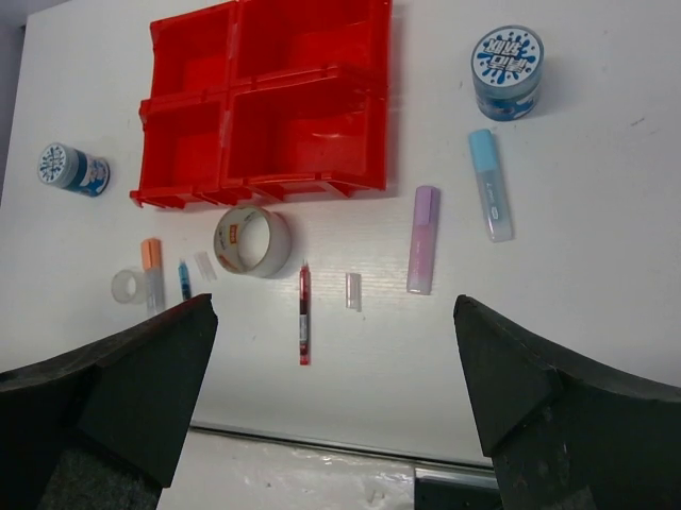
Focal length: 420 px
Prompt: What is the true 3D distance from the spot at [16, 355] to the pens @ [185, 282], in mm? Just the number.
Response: 367

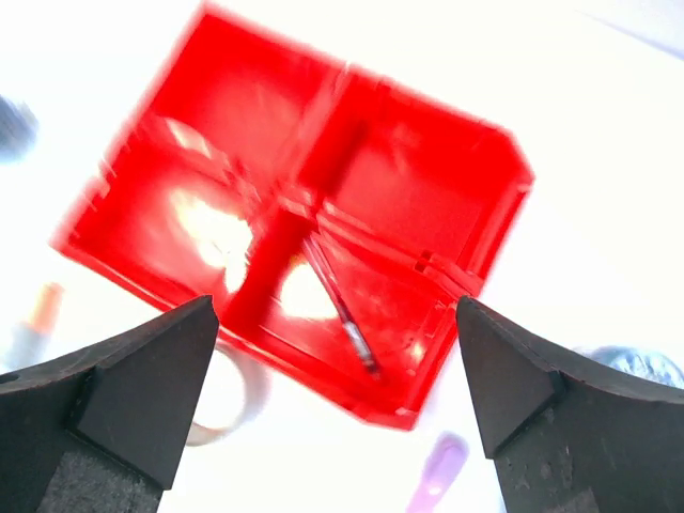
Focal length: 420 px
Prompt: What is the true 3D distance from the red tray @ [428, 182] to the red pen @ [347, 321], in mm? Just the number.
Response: 154

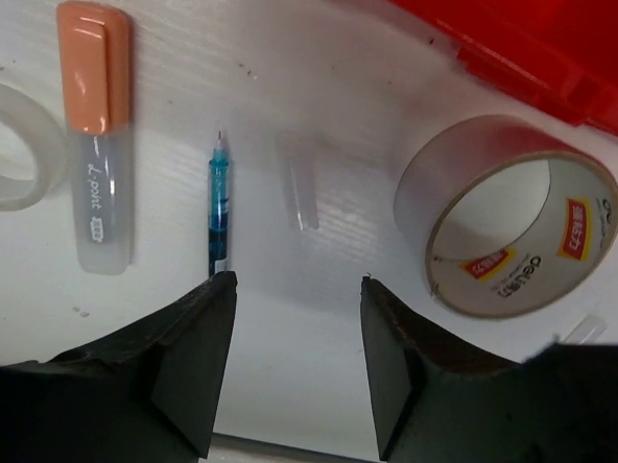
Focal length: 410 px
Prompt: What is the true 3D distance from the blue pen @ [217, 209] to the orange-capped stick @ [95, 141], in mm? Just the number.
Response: 57

